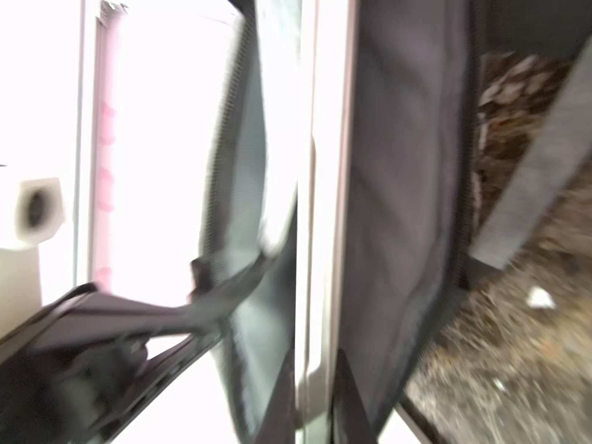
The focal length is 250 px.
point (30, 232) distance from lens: 13 centimeters
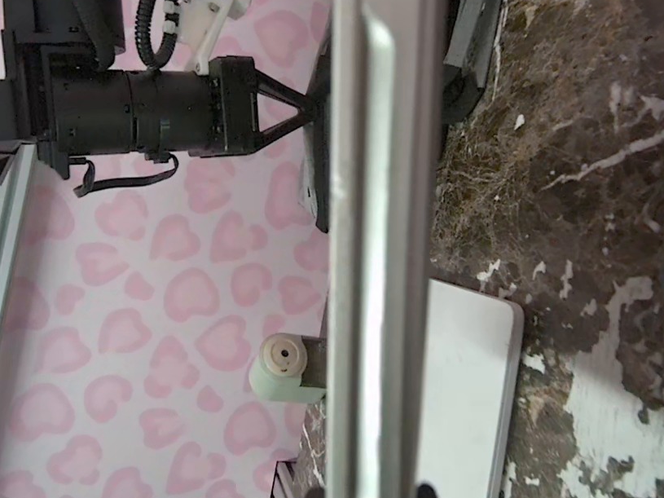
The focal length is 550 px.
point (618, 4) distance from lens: 29 centimeters
